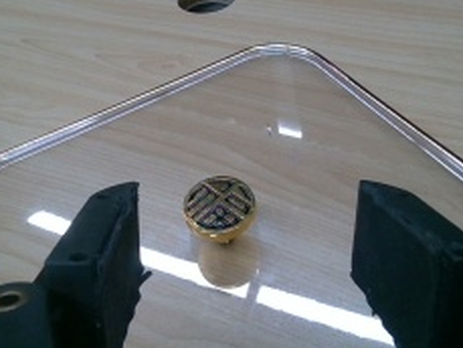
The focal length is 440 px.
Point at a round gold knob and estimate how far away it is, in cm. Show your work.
Pixel: (221, 207)
Opposite edges: (184, 209), (255, 209)
Span in pixels = 255 - 184 = 71 px
Physical span ≈ 3.2 cm
Depth = focal length · physical span / span in pixels = 440 · 3.2 / 71 = 19.8 cm
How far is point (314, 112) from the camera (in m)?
0.27
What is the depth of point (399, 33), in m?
0.32
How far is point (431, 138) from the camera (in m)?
0.24
